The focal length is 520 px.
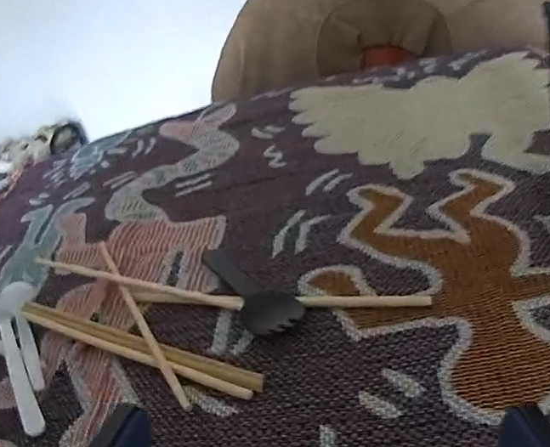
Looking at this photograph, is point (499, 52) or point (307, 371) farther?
point (499, 52)

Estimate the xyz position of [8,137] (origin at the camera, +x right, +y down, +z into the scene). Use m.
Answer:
(-1.113, -0.377, 1.974)

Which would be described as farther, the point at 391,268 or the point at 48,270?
the point at 48,270

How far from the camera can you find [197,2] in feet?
5.36

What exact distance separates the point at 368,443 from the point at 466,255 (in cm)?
11.4

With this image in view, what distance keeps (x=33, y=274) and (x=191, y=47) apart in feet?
4.92

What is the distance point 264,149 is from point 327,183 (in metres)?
0.10

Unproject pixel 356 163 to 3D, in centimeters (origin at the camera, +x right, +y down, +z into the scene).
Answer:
(5.7, -4.2, 36.5)

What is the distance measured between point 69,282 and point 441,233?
24.5 centimetres

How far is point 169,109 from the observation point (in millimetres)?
1856

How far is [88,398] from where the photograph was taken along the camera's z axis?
238mm

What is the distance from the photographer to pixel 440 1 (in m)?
0.64

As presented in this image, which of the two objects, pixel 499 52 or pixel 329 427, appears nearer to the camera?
pixel 329 427

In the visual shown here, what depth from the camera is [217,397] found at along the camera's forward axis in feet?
0.71

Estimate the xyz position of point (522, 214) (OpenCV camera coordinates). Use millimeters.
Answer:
(133, -7, 261)

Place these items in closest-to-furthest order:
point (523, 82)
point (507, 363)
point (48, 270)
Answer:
point (507, 363), point (48, 270), point (523, 82)

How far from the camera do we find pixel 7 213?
20.04 inches

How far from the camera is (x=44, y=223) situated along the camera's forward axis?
0.45 m

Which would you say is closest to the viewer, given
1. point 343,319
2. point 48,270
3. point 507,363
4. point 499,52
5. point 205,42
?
point 507,363

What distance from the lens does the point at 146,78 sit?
1799mm

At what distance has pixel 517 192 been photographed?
279 millimetres

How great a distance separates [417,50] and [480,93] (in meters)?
0.29

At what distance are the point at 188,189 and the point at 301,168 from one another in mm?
92
